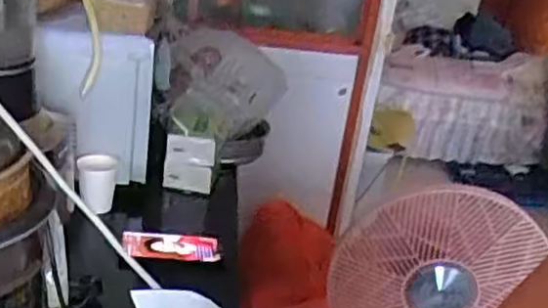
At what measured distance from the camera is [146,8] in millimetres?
1083

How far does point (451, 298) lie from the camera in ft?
3.840

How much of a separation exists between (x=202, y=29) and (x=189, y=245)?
50.0 cm

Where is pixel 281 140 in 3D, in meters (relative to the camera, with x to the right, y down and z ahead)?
(0.015, -0.029, 1.514)

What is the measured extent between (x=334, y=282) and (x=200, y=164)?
11.94 inches

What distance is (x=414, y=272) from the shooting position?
115.6 centimetres

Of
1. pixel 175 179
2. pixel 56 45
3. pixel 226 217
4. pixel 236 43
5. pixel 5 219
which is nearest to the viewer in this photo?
pixel 5 219

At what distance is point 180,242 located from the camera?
41.57 inches

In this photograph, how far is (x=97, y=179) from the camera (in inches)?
44.93

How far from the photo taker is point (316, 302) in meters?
1.590

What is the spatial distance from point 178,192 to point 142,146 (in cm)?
13.0

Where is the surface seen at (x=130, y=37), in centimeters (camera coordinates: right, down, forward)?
(-21.9, -17.8, 105.1)

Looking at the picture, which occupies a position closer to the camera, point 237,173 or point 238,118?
point 238,118

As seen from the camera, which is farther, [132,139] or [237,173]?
[237,173]

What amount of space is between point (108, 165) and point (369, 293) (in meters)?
0.480

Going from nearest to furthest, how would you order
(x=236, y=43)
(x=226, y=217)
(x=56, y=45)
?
(x=56, y=45)
(x=236, y=43)
(x=226, y=217)

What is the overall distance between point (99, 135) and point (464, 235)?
598 millimetres

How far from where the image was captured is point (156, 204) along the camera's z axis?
1.235 metres

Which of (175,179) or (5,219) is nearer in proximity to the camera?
(5,219)

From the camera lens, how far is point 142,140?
1149 millimetres

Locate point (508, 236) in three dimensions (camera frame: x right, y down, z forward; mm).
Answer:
(356, 127, 1130)

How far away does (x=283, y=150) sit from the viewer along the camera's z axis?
5.033 ft

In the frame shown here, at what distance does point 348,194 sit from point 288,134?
1.013ft
